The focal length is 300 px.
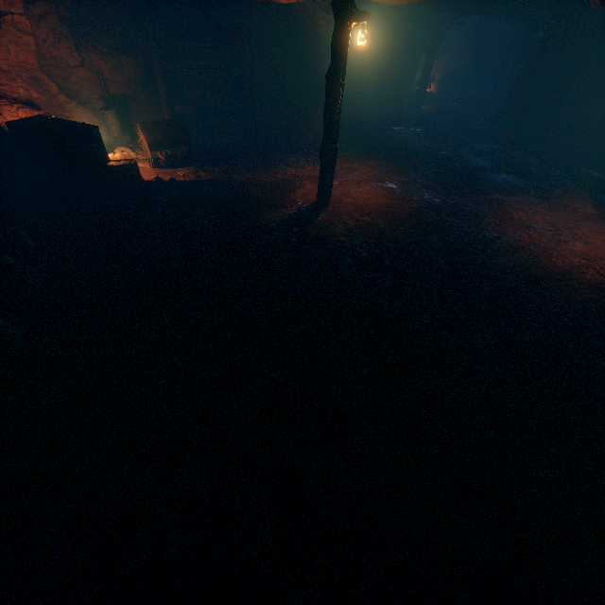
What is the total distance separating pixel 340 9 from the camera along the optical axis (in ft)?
20.3

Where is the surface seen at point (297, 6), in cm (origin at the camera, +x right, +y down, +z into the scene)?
(-18, -1023, 1044)

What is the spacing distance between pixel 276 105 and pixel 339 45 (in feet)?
22.9

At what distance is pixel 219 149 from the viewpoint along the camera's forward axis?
1197cm

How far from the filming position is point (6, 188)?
26.9 ft

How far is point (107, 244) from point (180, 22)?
9.92 m

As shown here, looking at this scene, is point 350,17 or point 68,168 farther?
point 68,168

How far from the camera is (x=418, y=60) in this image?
54.4ft

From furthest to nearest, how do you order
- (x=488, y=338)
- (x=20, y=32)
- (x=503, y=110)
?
1. (x=503, y=110)
2. (x=20, y=32)
3. (x=488, y=338)

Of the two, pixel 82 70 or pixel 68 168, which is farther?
pixel 82 70

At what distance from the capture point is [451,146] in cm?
1408

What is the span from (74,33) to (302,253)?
10.8 meters

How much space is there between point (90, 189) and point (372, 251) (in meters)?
7.85

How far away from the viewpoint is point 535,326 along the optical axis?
5723 millimetres

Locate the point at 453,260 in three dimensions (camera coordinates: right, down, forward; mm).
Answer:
(3623, -1011, 7270)

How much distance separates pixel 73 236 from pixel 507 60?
22.9 m

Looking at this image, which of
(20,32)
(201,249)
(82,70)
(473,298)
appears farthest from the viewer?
(82,70)

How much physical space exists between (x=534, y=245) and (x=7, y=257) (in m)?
11.5

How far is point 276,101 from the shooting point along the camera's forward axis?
12.7 meters

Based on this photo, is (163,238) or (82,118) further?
(82,118)

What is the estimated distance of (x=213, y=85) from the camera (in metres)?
11.5

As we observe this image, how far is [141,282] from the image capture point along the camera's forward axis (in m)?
6.09

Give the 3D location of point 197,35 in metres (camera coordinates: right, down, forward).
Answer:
(-3.66, -9.28, 10.52)
